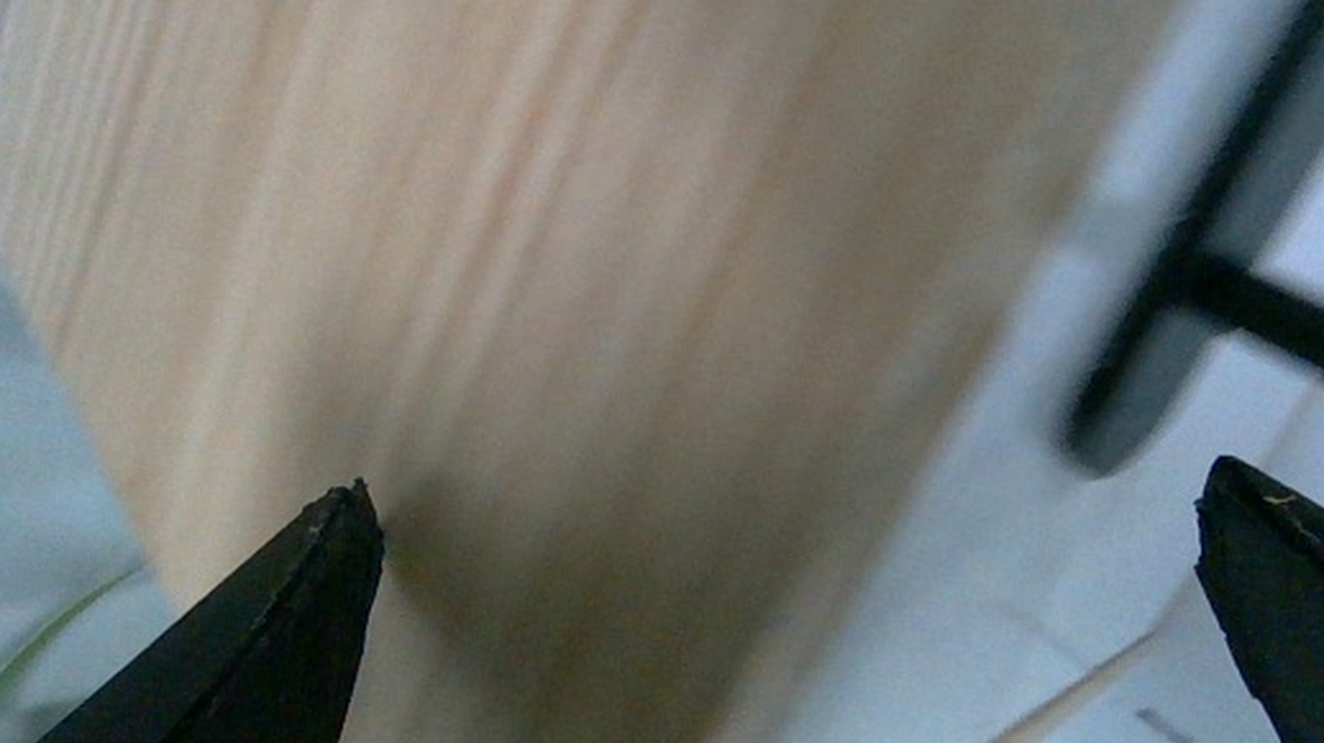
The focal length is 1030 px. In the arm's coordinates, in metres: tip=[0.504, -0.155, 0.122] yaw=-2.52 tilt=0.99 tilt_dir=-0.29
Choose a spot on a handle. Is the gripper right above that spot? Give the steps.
Handle: pixel (1281, 139)
Going straight down, the gripper lands at: (755, 470)
Error right in the image: about 0.046 m
Error up in the image: about 0.028 m
Image right, in the arm's axes = (cos(yaw), sin(yaw)) = (cos(-2.52), sin(-2.52)) = (-0.813, -0.582)
Image up, in the arm's axes = (-sin(yaw), cos(yaw)) = (0.582, -0.813)
Move = error right * image right + error up * image up = 0.046 * (-0.813, -0.582) + 0.028 * (0.582, -0.813) = (-0.021, -0.050) m
Goal = tip + move = (0.504, -0.155) + (-0.021, -0.050) = (0.483, -0.205) m
Distance to move = sqrt((-0.021)^2 + (-0.050)^2) = 0.054 m
Lined up (within 0.02 m)? 0.054 >= 0.02, so no
